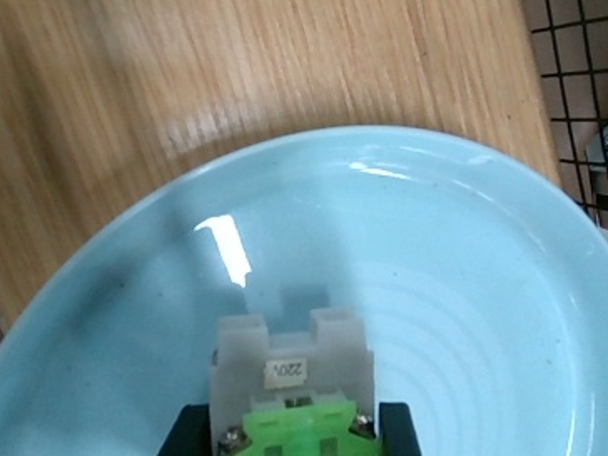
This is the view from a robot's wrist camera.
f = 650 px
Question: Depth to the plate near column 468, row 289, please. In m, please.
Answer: 0.18 metres

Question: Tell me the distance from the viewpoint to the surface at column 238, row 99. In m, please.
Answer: 0.16 metres

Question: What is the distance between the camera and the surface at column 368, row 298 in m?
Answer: 0.18 metres

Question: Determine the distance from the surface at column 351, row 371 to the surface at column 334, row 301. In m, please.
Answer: 0.03 metres

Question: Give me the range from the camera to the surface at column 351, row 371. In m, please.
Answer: 0.15 metres

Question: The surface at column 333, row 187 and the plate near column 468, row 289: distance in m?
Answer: 0.05 metres

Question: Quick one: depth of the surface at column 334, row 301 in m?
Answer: 0.17 metres

